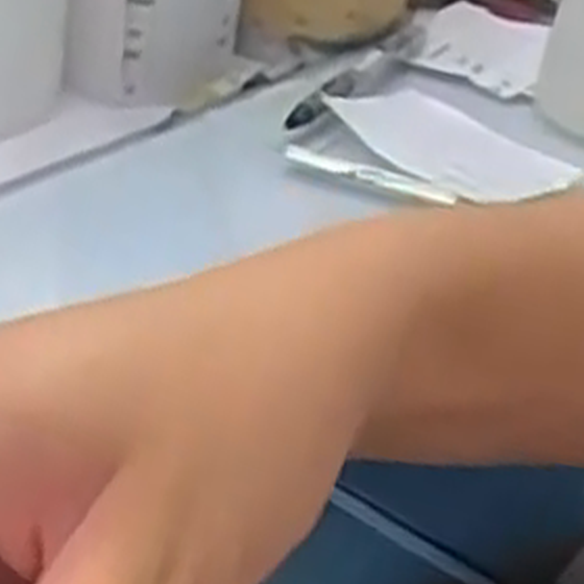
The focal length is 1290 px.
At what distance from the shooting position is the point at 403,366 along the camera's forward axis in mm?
235

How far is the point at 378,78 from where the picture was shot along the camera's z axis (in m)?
0.627

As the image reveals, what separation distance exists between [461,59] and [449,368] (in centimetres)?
42.6

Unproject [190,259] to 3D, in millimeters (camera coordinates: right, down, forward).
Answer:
(-42, -13, 538)

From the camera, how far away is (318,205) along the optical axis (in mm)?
542

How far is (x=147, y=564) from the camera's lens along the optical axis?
0.194m

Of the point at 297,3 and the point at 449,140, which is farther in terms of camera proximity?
the point at 297,3

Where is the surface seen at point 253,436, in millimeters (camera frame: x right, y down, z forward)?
(-6, 24, 211)

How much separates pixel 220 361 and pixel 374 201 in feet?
1.088

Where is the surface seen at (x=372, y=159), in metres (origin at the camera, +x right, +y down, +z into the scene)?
(0.033, -0.055, 0.554)

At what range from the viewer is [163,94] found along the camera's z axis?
60.6cm

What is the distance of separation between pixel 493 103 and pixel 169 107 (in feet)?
0.497

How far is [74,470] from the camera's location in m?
0.197

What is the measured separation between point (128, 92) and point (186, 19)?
43 mm

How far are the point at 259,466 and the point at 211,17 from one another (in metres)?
0.434

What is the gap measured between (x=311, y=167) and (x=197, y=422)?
1.153ft

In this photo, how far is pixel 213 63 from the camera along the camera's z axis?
624mm

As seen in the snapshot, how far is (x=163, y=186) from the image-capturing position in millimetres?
537

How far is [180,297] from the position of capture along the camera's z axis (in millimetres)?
224
